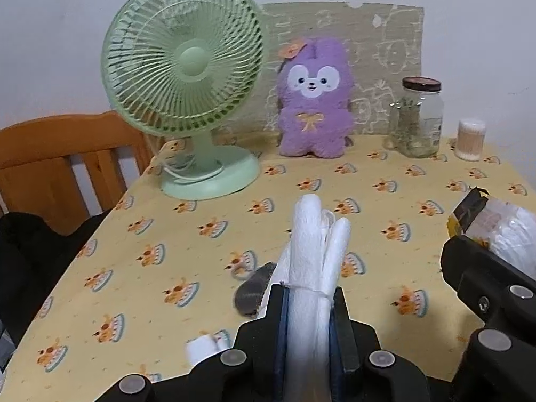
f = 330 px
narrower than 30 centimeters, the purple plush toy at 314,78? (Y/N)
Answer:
Y
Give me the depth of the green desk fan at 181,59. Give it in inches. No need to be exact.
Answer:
13 inches
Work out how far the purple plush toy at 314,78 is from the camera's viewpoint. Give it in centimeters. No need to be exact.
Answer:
54 centimeters
